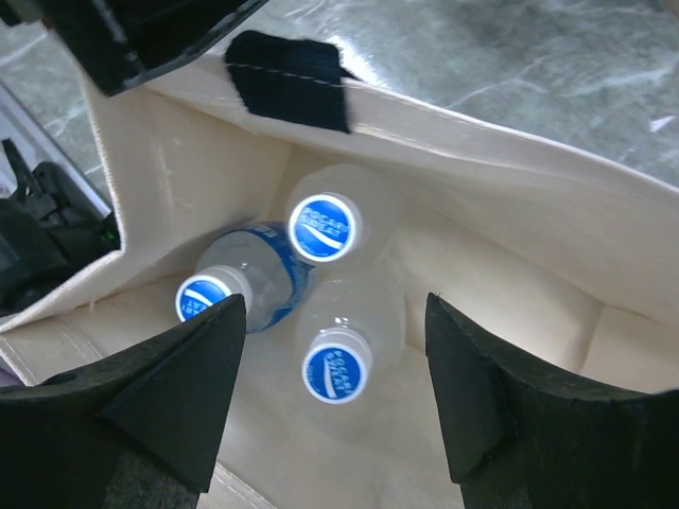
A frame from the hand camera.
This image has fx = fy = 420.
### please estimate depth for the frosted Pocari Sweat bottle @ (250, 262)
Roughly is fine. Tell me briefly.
Estimated at 22 cm.

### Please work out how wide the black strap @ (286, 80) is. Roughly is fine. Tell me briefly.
I'd put it at 4 cm.

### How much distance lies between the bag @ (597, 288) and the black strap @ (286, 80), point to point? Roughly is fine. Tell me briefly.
They're about 31 cm apart.

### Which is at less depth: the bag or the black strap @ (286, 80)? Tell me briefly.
The black strap is the nearer one.

